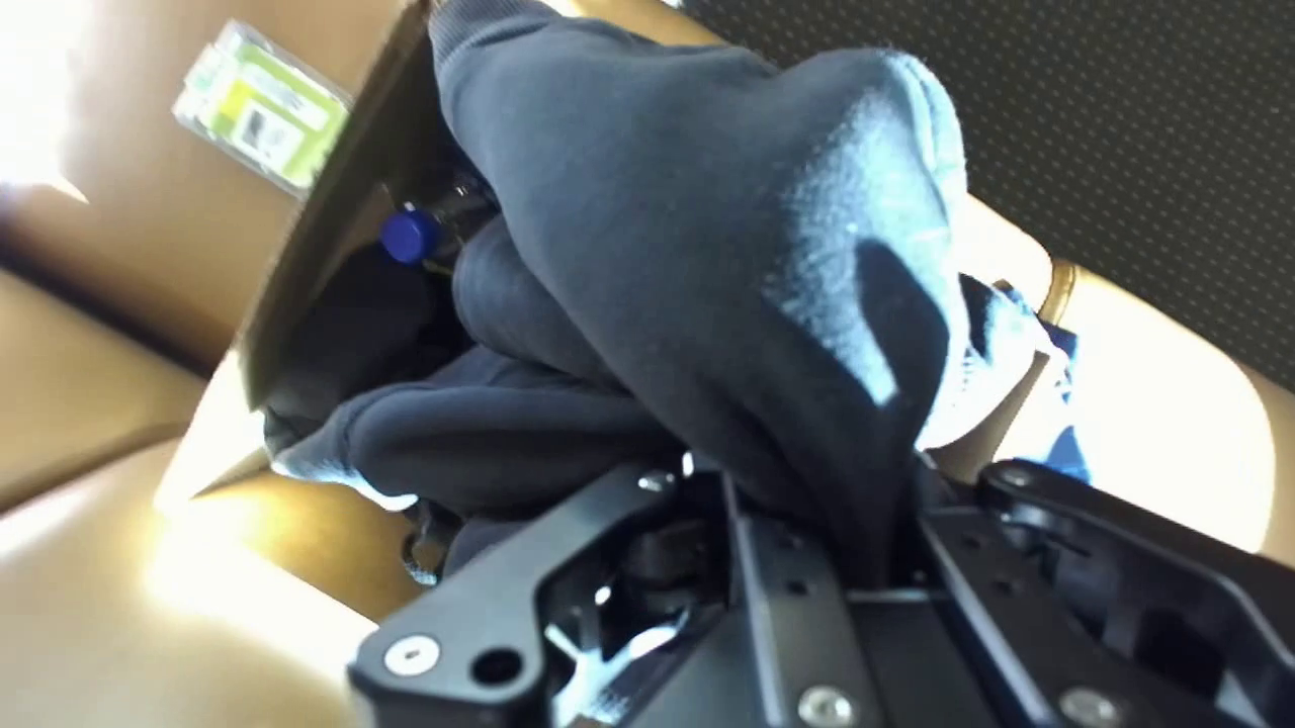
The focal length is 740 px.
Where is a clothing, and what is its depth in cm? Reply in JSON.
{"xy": [688, 222], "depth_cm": 11.2}
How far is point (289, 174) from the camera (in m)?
0.617
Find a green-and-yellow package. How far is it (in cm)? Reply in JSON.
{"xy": [269, 110], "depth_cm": 61.0}
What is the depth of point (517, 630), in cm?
8.9
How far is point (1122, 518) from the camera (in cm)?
11.1
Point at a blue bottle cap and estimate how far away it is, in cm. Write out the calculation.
Position in the image: (409, 236)
Edge pixels: (391, 256), (430, 216)
Size in pixels = √((430 - 391)² + (256 - 216)²) = 56 px
Physical size ≈ 3.4 cm
Distance from the camera = focal length · physical size / size in pixels = 740 · 3.4 / 56 = 44.9 cm
